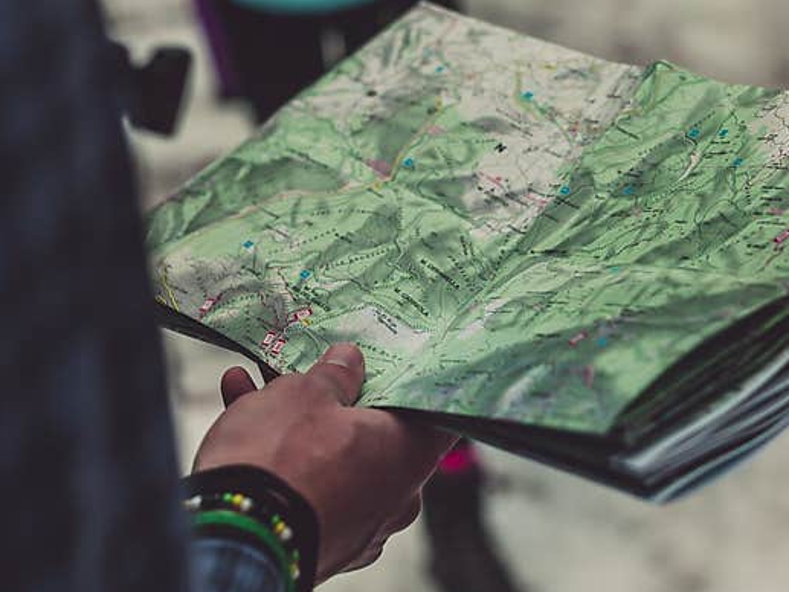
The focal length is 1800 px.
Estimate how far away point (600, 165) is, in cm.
91.0
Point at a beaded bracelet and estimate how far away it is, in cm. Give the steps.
Pixel: (260, 521)
Edge pixels: (196, 472), (315, 569)
Apparent size = sqrt((315 - 196)^2 + (569 - 472)^2) = 154 px
Actual size ≈ 6.3 cm
Distance from the camera = focal length * actual size / apparent size = 1800 * 6.3 / 154 = 73.6 cm
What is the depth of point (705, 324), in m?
0.752
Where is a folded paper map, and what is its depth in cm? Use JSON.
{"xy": [582, 243], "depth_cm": 85.8}
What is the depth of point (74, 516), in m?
0.555
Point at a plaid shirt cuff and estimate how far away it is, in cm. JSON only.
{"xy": [235, 583], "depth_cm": 70.2}
